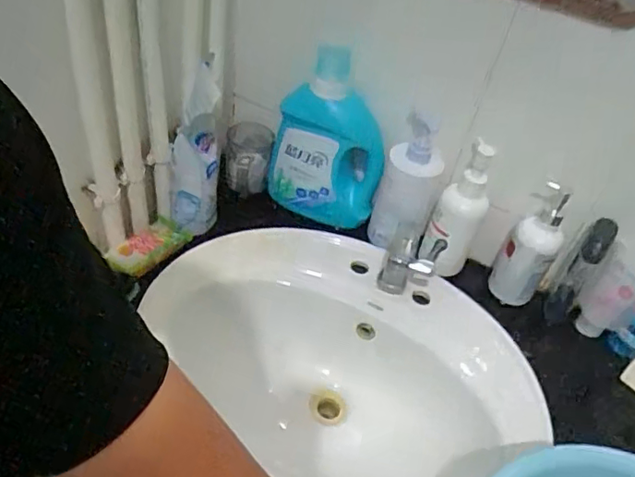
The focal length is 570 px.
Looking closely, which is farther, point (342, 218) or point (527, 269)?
point (342, 218)

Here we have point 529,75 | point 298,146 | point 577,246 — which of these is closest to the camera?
point 529,75

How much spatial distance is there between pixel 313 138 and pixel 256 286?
238 mm

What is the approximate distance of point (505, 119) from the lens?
74.3 cm

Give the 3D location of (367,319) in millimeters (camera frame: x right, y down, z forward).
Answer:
(73, 117, 821)

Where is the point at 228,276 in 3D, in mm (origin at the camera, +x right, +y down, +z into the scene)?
(-131, 56, 837)

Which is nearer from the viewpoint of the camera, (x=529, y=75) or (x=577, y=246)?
(x=529, y=75)

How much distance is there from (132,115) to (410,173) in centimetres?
40.2

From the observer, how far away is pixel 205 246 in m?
0.838

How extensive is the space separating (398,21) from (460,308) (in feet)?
1.313

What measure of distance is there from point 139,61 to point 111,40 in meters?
0.055

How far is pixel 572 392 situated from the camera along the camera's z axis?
0.841 meters

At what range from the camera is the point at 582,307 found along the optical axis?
81.6 cm

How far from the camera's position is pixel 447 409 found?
80.2cm

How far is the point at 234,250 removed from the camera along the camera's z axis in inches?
33.26

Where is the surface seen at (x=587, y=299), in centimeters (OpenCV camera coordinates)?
(38.4, 8.6, 80.8)

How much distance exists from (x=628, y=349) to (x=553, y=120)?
1.134 feet

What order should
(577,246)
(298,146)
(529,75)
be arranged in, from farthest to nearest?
(298,146) → (577,246) → (529,75)

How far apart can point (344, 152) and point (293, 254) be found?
6.91 inches

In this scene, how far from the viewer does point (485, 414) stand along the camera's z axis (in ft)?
2.566

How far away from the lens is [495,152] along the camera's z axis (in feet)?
2.540

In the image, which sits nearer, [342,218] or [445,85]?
[445,85]

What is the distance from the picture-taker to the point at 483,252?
2.822 feet
